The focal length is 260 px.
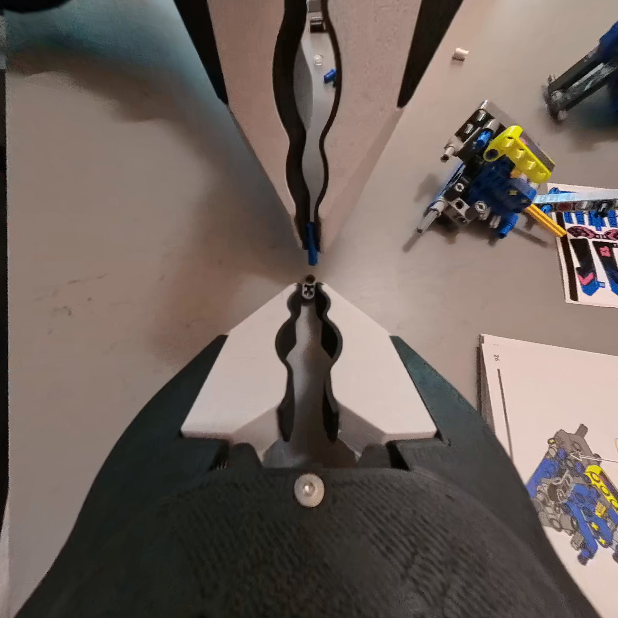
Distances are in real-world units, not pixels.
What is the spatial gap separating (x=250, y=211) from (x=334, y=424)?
14.3 centimetres

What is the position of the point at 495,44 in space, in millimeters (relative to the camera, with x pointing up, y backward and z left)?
(214, -210, -151)

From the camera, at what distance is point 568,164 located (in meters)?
0.178

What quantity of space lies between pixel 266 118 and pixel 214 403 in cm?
9.6

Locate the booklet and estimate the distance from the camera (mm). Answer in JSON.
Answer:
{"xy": [551, 435], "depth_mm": 125}

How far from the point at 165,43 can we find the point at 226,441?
0.308 m

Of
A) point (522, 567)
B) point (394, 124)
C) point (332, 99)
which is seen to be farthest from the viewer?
point (332, 99)

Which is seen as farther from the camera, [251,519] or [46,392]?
[46,392]

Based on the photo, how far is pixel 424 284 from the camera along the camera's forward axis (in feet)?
0.512

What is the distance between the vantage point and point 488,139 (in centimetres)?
13.3

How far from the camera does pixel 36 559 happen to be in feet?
0.393

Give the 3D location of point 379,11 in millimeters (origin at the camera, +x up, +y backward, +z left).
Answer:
(78, -68, -19)

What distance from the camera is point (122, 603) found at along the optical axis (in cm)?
3.8

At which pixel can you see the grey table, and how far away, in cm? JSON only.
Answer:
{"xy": [134, 234], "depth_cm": 16.6}

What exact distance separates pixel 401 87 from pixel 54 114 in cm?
25.7

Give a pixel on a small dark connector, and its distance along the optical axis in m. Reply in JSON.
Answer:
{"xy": [308, 291], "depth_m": 0.151}

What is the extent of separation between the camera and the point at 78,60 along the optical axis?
207 mm

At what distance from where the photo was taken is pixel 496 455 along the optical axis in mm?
59

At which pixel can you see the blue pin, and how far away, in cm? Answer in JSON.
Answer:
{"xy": [311, 249], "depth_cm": 13.0}

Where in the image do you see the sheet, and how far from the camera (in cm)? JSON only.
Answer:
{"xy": [588, 247], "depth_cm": 16.1}

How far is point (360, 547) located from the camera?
0.043m

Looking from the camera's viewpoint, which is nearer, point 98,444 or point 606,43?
point 98,444
